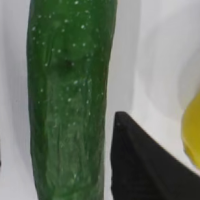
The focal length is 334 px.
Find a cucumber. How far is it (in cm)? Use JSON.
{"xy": [69, 85], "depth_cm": 17.5}
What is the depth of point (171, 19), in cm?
19.5
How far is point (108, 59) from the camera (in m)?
0.180
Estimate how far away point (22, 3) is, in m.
0.213
